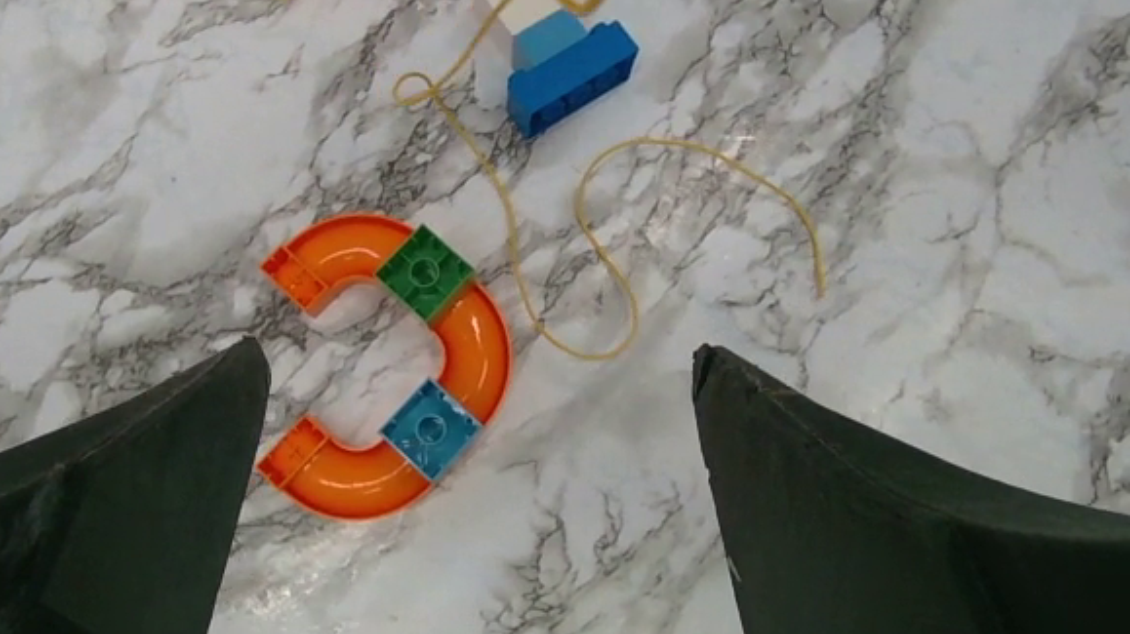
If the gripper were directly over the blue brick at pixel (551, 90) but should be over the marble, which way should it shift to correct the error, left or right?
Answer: Left
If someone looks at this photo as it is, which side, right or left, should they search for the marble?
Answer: Left
